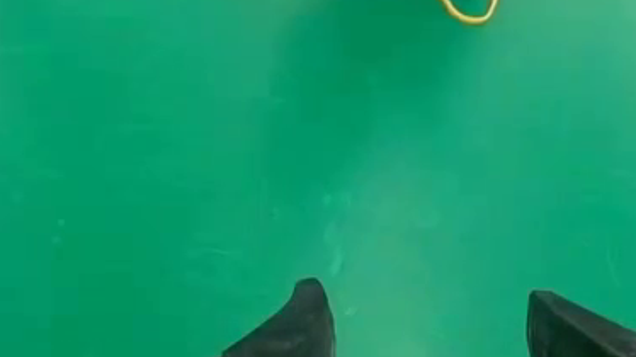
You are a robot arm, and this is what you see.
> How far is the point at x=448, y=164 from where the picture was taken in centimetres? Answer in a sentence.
The point at x=448, y=164 lies at roughly 23.5 centimeters from the camera.
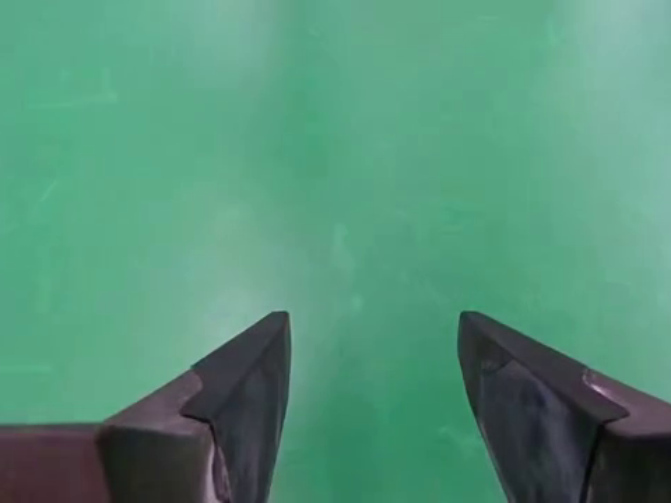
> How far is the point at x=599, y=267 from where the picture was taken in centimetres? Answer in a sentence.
The point at x=599, y=267 lies at roughly 17.4 centimeters from the camera.
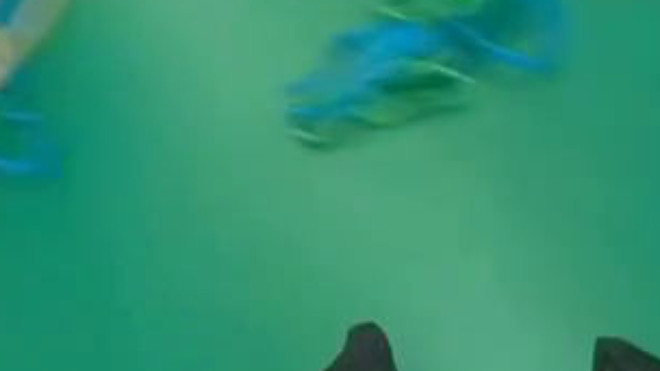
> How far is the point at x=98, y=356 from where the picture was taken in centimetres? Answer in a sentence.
The point at x=98, y=356 lies at roughly 29.0 centimeters from the camera.
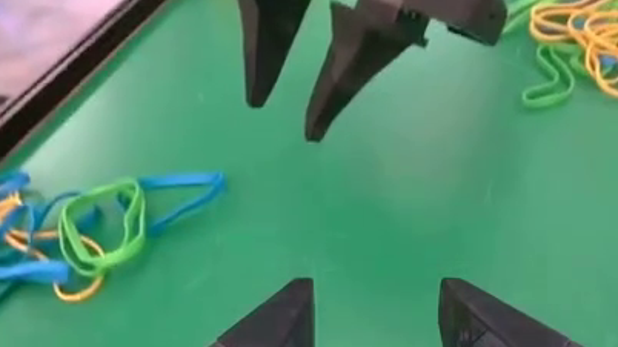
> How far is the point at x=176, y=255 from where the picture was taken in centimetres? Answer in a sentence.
The point at x=176, y=255 lies at roughly 28.8 centimeters from the camera.
